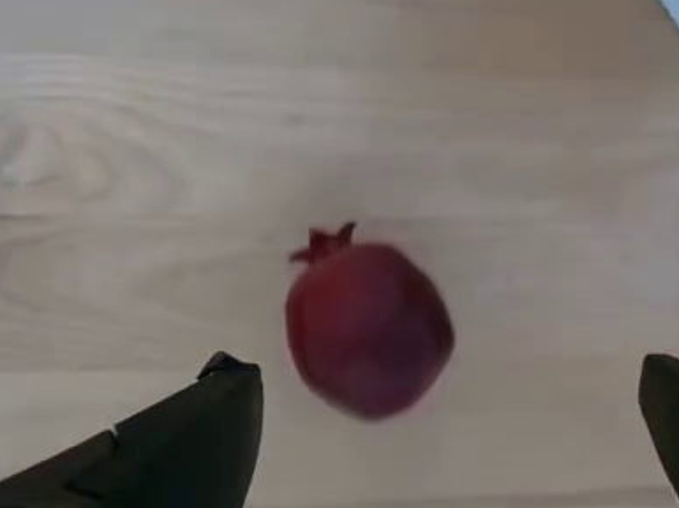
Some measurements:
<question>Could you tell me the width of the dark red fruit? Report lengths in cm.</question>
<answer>about 4.6 centimetres</answer>
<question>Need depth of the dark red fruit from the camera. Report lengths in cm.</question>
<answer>about 14.6 centimetres</answer>
